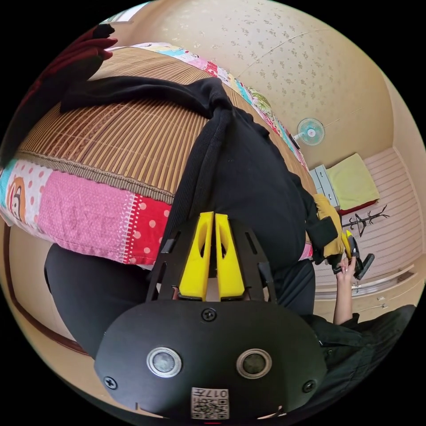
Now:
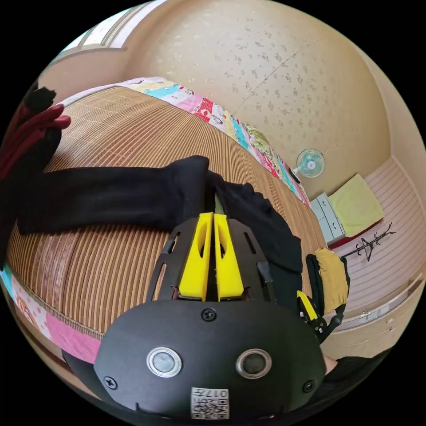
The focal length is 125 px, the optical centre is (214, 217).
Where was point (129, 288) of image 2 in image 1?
[166, 148]
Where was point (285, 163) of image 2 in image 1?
[286, 129]
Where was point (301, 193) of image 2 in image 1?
[299, 157]
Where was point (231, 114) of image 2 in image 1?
[235, 77]
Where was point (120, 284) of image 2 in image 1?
[158, 143]
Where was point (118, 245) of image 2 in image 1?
[158, 121]
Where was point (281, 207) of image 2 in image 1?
[282, 155]
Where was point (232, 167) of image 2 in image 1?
hidden
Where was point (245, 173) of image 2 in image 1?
hidden
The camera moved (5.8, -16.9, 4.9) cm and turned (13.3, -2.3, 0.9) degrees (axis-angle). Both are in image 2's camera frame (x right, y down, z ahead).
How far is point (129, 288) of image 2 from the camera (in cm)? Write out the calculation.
Match in image 1: (166, 148)
Lens distortion: too large to triangulate
Depth ≈ 14.2 cm
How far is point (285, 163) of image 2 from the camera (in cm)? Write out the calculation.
Match in image 1: (286, 129)
Lens distortion: too large to triangulate
Depth ≈ 155.6 cm
